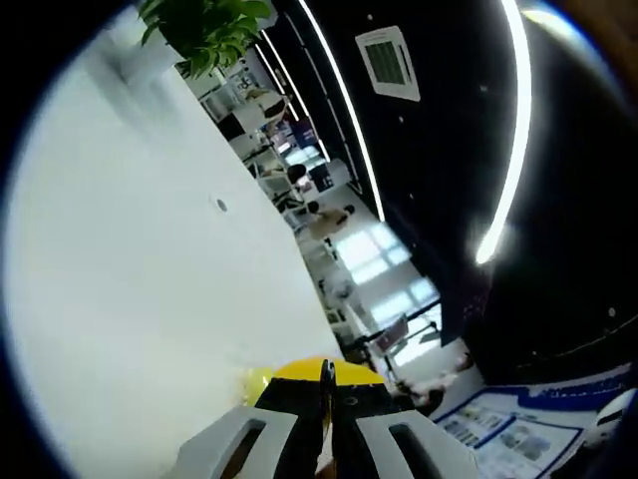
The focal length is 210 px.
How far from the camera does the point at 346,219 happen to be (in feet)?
11.915

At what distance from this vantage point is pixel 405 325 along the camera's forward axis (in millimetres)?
1053

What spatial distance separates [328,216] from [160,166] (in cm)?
346.9

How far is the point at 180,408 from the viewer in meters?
0.127

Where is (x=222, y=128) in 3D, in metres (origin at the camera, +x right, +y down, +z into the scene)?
(-1.323, -1.655, 1.974)

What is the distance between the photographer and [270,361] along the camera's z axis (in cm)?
34.2

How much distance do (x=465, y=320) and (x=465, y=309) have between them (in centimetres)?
12.3

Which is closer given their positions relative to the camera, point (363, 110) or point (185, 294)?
point (185, 294)

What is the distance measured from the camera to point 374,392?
68mm

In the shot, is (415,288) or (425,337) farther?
(415,288)

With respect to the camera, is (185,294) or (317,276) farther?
(317,276)

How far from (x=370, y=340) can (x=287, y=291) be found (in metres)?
0.603

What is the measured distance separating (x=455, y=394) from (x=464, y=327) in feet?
11.125

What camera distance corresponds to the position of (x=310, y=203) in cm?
313.6

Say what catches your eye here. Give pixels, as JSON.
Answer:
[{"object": "held yellow block", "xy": [317, 369]}]

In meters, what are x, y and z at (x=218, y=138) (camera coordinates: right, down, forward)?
(-0.468, -0.522, 0.687)

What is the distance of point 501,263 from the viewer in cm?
225.5

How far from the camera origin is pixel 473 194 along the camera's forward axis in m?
2.203
